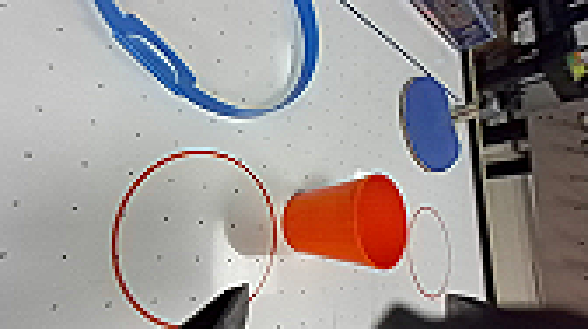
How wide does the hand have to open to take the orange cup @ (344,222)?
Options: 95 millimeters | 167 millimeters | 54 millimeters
54 millimeters
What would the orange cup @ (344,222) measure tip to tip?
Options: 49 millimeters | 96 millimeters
96 millimeters
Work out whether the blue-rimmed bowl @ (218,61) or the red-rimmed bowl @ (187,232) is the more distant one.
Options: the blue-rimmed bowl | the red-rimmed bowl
the blue-rimmed bowl
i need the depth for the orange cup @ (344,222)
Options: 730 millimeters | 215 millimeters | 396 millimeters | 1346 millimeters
215 millimeters
